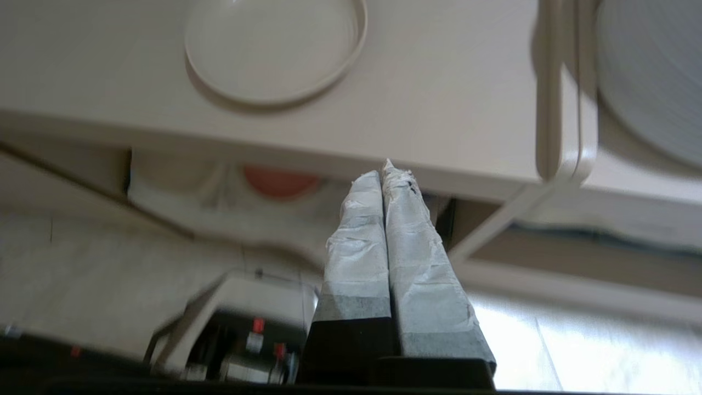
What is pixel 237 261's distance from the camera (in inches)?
40.67

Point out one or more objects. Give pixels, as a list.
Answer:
- plate [274,50]
